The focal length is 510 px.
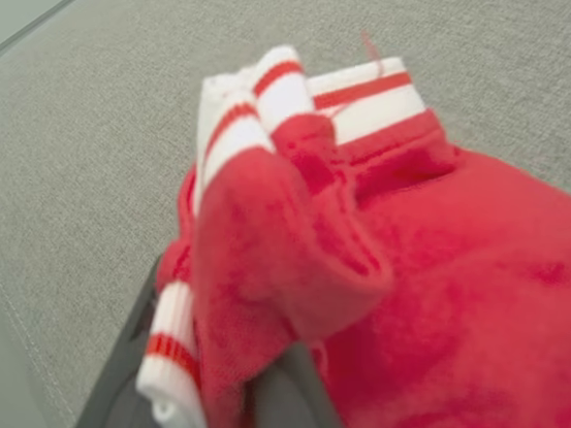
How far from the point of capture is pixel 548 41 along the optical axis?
24.3 centimetres

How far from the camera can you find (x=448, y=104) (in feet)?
0.769

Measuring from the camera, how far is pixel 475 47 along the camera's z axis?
25.4 cm

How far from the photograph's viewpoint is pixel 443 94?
239 mm

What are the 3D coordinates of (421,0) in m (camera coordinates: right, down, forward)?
(0.073, -0.116, 0.295)

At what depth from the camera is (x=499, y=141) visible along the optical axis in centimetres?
21.4

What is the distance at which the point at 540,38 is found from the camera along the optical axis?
9.68 inches

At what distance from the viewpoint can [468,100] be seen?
0.764 ft

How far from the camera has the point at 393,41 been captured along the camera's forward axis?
276 mm

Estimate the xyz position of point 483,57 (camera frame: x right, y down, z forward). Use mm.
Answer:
(88, -70, 248)

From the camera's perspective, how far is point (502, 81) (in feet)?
0.768
